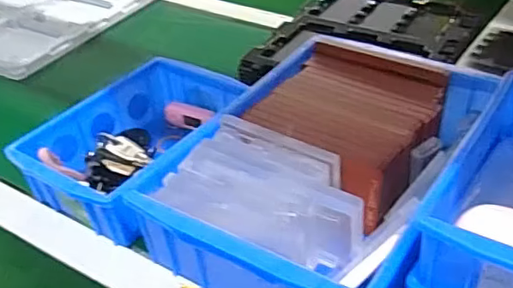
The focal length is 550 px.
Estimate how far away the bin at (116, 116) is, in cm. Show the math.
Endpoints: (171, 58), (60, 212)
Physical size ~ 18.3 cm
Apparent size = sqrt((171 - 60)**2 + (212 - 58)**2) = 190 px
Depth = focal length * physical size / apparent size = 550 * 18.3 / 190 = 53.0 cm
